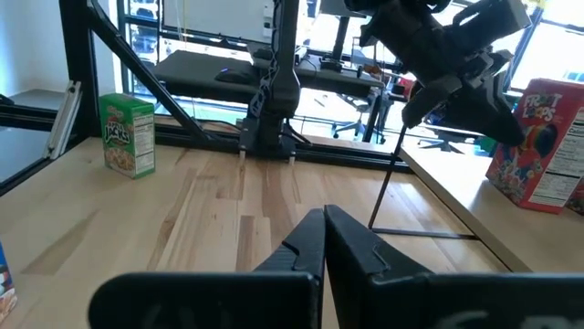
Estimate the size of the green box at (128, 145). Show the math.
True size ≈ 13.2 cm
Edges: (125, 94), (130, 177)
Apparent size = √((130 - 125)² + (177 - 94)²) = 83 px
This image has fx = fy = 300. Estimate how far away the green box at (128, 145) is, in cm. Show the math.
Depth = focal length × true size / apparent size = 300 × 13.2 / 83 = 47.7 cm
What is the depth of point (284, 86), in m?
0.589
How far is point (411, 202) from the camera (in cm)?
58.6
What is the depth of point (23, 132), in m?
0.557
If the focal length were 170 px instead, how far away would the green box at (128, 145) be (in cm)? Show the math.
Depth = focal length × true size / apparent size = 170 × 13.2 / 83 = 27.0 cm
